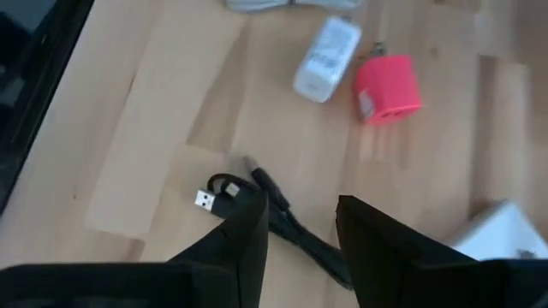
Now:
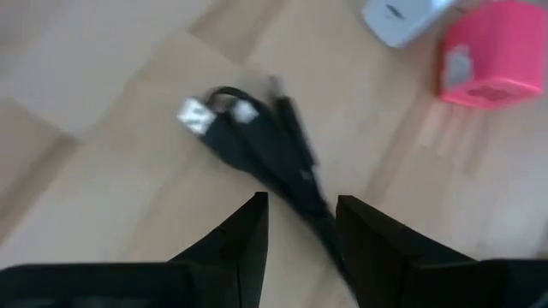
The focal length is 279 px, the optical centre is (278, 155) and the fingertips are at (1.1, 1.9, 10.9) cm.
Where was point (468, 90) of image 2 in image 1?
[380, 115]
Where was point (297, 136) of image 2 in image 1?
[272, 191]
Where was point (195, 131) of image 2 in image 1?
[206, 208]
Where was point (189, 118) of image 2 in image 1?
[202, 202]
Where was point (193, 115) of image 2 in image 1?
[203, 199]
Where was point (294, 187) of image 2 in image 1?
[278, 224]
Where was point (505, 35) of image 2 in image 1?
[384, 80]
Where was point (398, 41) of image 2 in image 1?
[325, 98]
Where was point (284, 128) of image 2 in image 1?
[261, 188]
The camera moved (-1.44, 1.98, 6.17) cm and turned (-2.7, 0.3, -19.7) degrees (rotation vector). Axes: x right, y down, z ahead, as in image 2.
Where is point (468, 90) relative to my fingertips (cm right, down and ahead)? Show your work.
Same point in image 1: (380, 115)
Lens distortion: small
Without the rotation = (380, 115) rotated by (2.7, -0.3, 19.7) degrees = (389, 139)
Parallax in x = 389 − 468 = -79 px
Pixels from centre = 389 − 278 = 111 px
Depth = (focal length × move right − pixels from centre × move ahead) / parallax = (279 × (-1.44) − 111 × 6.17) / (-79) = (-401.76 − 684.87) / (-79) = -1086.63 / (-79) = 13.8 cm
Right of the camera ≈ 9.6 cm
Down from the camera ≈ -3.3 cm
Offset = (right, down, depth) − fingertips = (9.6, -3.3, 13.8) − (1.1, 1.9, 10.9) = (8.5, -5.2, 2.9) cm
Is that point where the fingertips would close? no
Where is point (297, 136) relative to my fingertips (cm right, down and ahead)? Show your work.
Same point in image 1: (272, 191)
Lens distortion: small
Without the rotation = (272, 191) rotated by (2.7, -0.3, 19.7) degrees = (261, 174)
Parallax in y = 174 − 136 = 38 px
Pixels from centre = 174 − 155 = 19 px
Depth = (focal length × move down − pixels from centre × move ahead) / parallax = (279 × 1.98 − 19 × 6.17) / 38 = (552.42 − 117.23) / 38 = 435.19 / 38 = 11.5 cm
Right of the camera = (x − centre x) × depth / focal length = (297 − 278) × 11.5 / 279 = 0.8 cm
Down from the camera = (y − centre y) × depth / focal length = (136 − 155) × 11.5 / 279 = -0.8 cm
Offset = (right, down, depth) − fingertips = (0.8, -0.8, 11.5) − (1.1, 1.9, 10.9) = (-0.3, -2.7, 0.6) cm
Is that point where the fingertips would close? no
